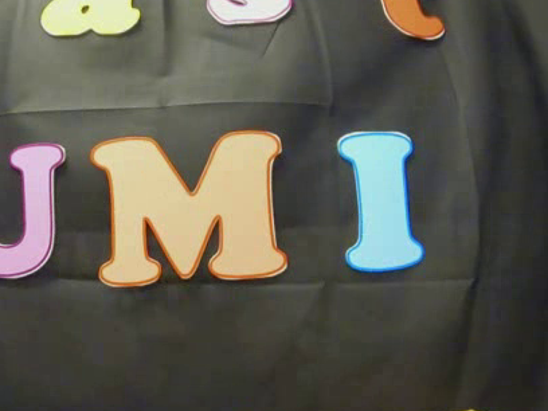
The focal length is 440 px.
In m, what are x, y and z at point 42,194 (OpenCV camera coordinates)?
(-0.414, -0.028, 0.683)

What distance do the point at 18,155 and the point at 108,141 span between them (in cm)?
18.2

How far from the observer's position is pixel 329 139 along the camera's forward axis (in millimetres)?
759

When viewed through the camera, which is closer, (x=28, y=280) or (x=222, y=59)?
(x=28, y=280)

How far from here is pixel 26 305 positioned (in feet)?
2.136

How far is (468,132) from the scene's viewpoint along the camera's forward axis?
767mm

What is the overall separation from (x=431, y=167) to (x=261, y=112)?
341 millimetres

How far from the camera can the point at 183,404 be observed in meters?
0.680

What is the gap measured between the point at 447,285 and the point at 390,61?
0.487 meters

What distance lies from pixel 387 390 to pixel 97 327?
0.573 m

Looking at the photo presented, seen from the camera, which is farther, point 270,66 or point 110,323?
point 270,66

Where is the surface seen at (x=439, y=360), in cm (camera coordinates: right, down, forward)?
(34.8, 31.9, 73.8)

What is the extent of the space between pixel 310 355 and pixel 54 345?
0.467 meters

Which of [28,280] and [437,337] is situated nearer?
[28,280]

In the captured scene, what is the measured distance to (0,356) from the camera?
0.629m

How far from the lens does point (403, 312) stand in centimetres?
74.9

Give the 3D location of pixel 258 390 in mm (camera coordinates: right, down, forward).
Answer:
(-7, 371, 703)

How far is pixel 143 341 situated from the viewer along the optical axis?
2.218 ft

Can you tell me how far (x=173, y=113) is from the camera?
2.402ft

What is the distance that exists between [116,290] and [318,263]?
35.6 cm

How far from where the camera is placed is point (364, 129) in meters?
0.770
